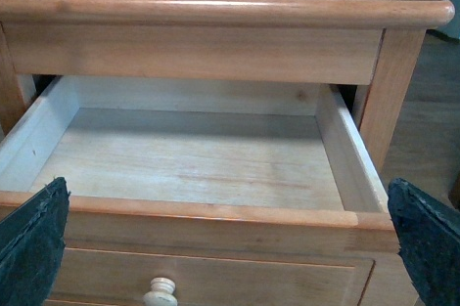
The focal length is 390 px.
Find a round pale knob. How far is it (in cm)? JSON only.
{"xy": [160, 300], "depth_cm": 27.4}
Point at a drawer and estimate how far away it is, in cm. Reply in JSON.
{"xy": [238, 191], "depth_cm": 40.6}
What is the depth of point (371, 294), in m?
0.273
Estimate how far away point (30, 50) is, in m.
0.408
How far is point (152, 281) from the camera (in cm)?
28.5
